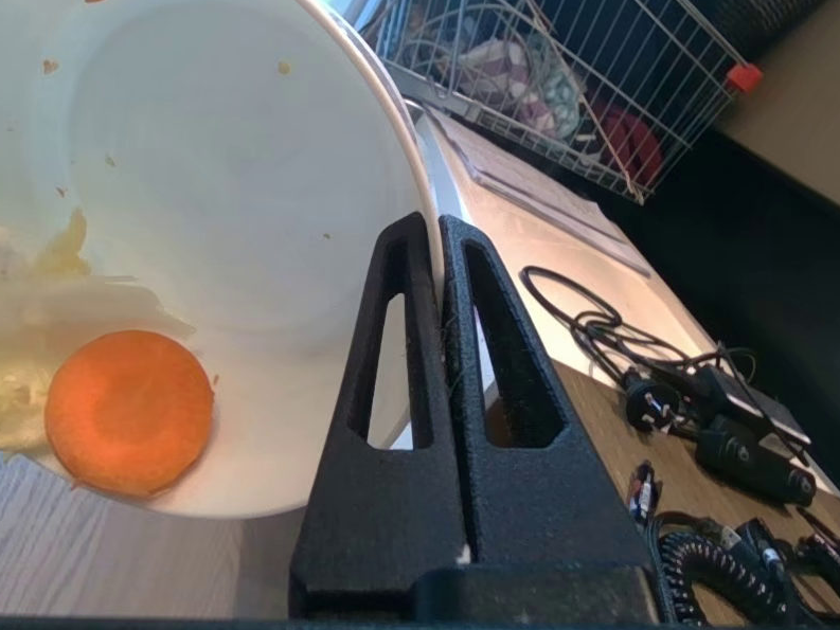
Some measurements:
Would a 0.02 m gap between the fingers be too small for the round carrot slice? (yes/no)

Yes.

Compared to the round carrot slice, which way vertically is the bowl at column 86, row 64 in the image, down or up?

Up.

